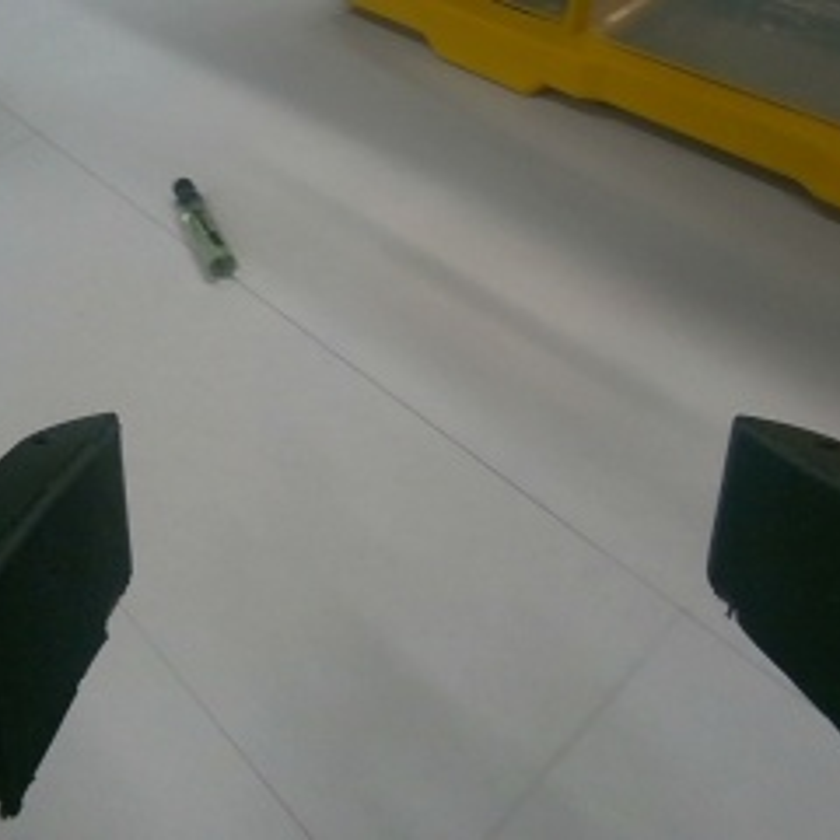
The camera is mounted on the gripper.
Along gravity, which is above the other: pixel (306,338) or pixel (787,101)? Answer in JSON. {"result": "pixel (787,101)"}
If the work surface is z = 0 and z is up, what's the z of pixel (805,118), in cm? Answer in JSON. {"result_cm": 2.6}
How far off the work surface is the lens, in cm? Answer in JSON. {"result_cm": 17.3}
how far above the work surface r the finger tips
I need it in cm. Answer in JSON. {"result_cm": 7.9}
